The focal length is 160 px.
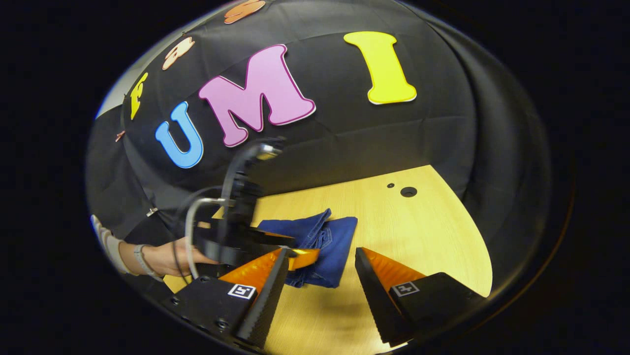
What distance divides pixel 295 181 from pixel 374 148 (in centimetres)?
33.7

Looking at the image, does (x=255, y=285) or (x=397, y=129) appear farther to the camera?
(x=397, y=129)

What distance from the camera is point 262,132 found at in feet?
1.61

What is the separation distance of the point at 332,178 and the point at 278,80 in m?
0.44

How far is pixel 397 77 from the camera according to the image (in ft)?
1.02

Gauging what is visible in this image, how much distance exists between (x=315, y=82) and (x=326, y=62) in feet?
0.25

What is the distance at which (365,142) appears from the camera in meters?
0.47

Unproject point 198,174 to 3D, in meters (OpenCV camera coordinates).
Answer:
(-0.590, -0.040, 0.635)

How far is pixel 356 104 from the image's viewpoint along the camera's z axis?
393 mm

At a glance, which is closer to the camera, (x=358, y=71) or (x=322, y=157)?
(x=358, y=71)

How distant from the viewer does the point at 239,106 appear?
0.43 metres

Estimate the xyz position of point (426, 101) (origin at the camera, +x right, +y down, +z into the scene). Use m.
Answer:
(0.342, -0.280, 0.337)

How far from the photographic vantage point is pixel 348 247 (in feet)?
1.12

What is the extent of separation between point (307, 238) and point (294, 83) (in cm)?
48.7

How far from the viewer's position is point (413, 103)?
0.35m

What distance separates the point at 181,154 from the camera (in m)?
0.55

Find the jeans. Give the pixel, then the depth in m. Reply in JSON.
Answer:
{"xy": [334, 241], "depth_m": 0.356}
